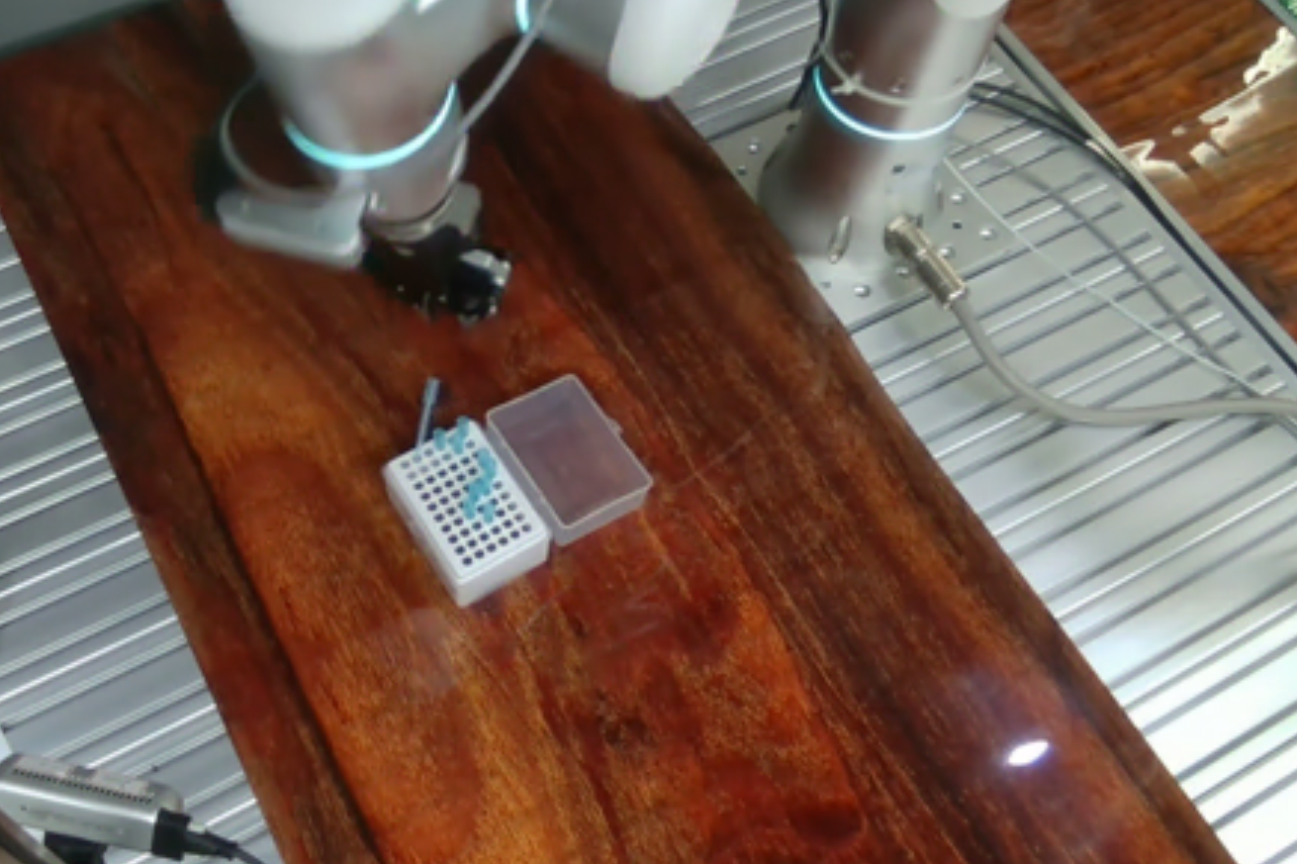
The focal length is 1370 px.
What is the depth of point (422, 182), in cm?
79.8
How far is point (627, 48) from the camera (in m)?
0.681
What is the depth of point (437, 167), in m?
0.797
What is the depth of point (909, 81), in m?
1.027
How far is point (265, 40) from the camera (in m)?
0.659
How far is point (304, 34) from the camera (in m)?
0.645
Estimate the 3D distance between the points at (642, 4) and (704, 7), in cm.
3.5
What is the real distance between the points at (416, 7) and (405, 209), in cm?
16.8
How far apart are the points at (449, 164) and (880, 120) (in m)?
0.422
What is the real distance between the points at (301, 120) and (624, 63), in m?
0.177
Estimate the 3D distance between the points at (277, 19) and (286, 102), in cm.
8.7
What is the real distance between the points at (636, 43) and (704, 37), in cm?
4.7
